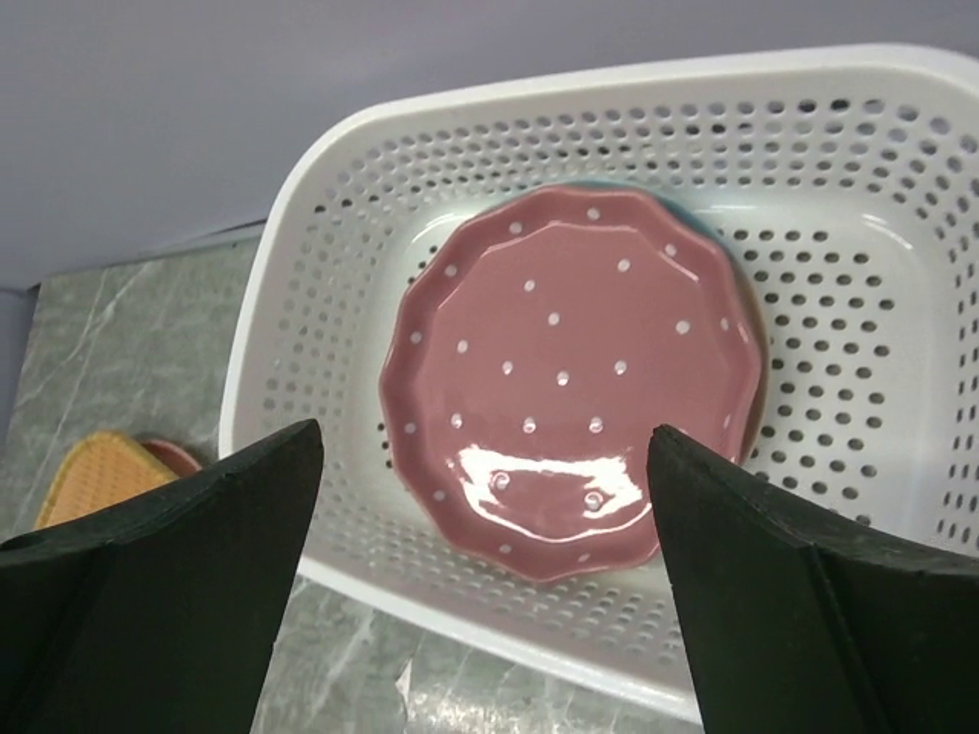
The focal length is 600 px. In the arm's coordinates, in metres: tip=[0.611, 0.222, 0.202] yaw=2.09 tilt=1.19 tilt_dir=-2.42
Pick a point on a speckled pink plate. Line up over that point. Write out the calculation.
Speckled pink plate: at (571, 358)
Where the gripper would land: (655, 482)
Error right in the image ≈ -0.032 m
Error up in the image ≈ 0.061 m
Image right, in the arm's axes = (cos(yaw), sin(yaw)) = (cos(2.09), sin(2.09)) = (-0.496, 0.868)
Image up, in the arm's axes = (-sin(yaw), cos(yaw)) = (-0.868, -0.496)
Move = error right × image right + error up × image up = -0.032 × (-0.496, 0.868) + 0.061 × (-0.868, -0.496) = (-0.037, -0.058) m
Goal = tip + move = (0.611, 0.222) + (-0.037, -0.058) = (0.574, 0.164) m
Distance to move = √((-0.037)² + (-0.058)²) = 0.069 m
Already lined up (within 0.02 m)? 0.069 ≥ 0.02, so no
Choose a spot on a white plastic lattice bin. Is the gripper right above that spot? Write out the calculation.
White plastic lattice bin: at (612, 84)
Where the gripper would land: (655, 482)
Error right in the image ≈ 0.015 m, after correcting for the viewing angle (in raw pixels, the point is left of the landing spot)
Error up in the image ≈ 0.162 m
Image right, in the arm's axes = (cos(yaw), sin(yaw)) = (cos(2.09), sin(2.09)) = (-0.496, 0.868)
Image up, in the arm's axes = (-sin(yaw), cos(yaw)) = (-0.868, -0.496)
Move = error right × image right + error up × image up = 0.015 × (-0.496, 0.868) + 0.162 × (-0.868, -0.496) = (-0.148, -0.067) m
Goal = tip + move = (0.611, 0.222) + (-0.148, -0.067) = (0.463, 0.155) m
Distance to move = √((-0.148)² + (-0.067)²) = 0.162 m
Lined up (within 0.02 m)? 0.162 ≥ 0.02, so no
